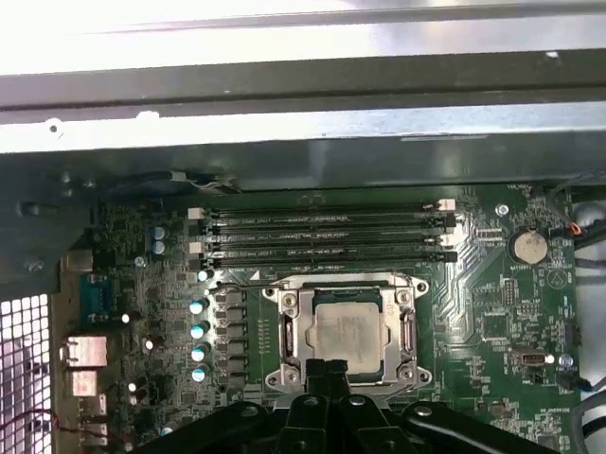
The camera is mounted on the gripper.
[request] Planning a pinch grasp on the coin battery: how wide is it, in millimetres?
[reply] 23 millimetres
[request] Find the distance between the coin battery and the camera. In millimetres, please.
[reply] 226 millimetres
[request] Depth estimate for the cpu cover, please. In millimetres, please.
[reply] 230 millimetres
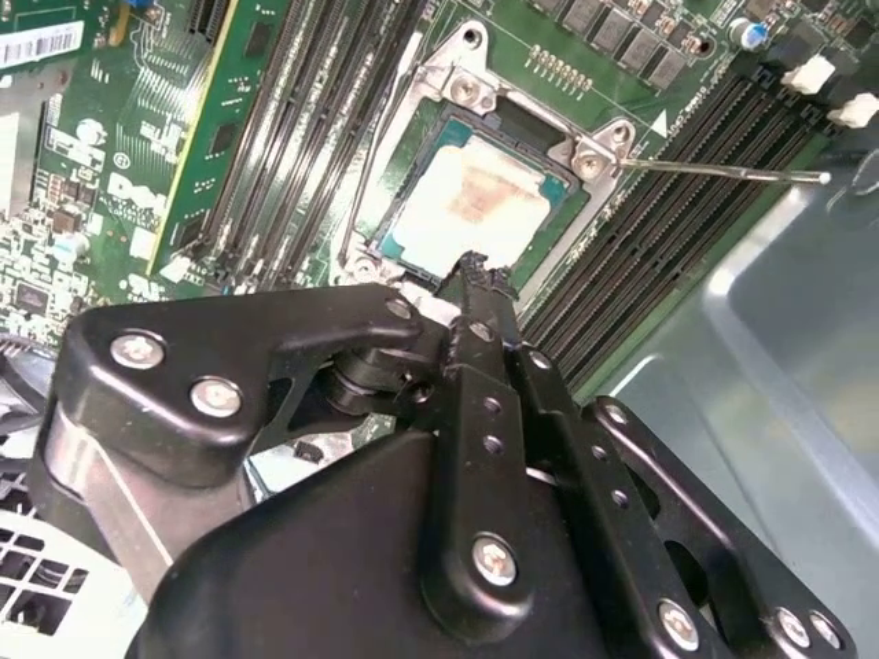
[request] Planning a pinch grasp on the cpu: how wide is it, in millimetres?
[reply] 43 millimetres
[request] Find the distance between the cpu and the camera. In millimetres, please.
[reply] 177 millimetres
